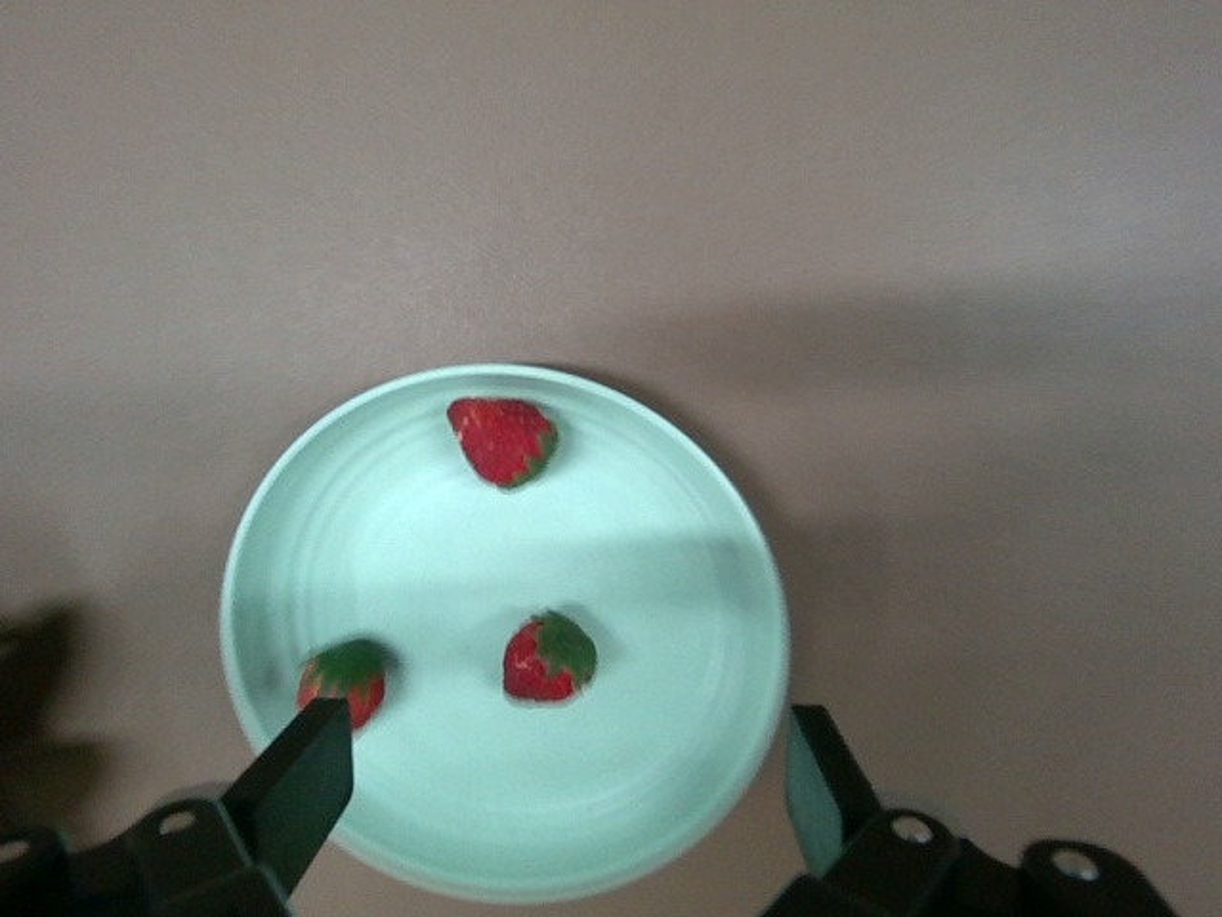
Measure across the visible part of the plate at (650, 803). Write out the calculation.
Actual size ≈ 20.3 cm
Edge pixels: (321, 420), (693, 846)
Size in pixels = √((693 - 321)² + (846 - 420)²) = 566 px
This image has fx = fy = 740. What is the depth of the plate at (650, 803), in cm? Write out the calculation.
Depth = focal length · actual size / size in pixels = 740 · 20.3 / 566 = 26.5 cm
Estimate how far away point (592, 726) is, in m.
0.287
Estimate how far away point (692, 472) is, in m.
0.253
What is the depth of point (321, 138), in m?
0.256
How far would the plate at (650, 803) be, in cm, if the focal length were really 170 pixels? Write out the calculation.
Depth = focal length · actual size / size in pixels = 170 · 20.3 / 566 = 6.1 cm
